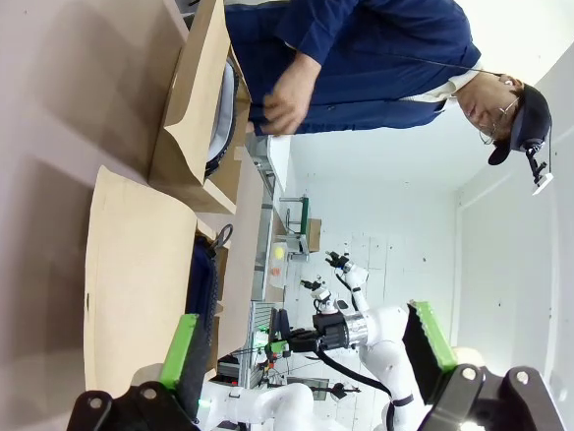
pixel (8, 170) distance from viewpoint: 23.4 cm
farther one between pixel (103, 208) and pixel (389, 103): pixel (389, 103)
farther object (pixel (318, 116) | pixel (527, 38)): pixel (527, 38)
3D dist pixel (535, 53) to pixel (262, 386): 331.8 cm
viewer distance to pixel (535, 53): 206.2 cm
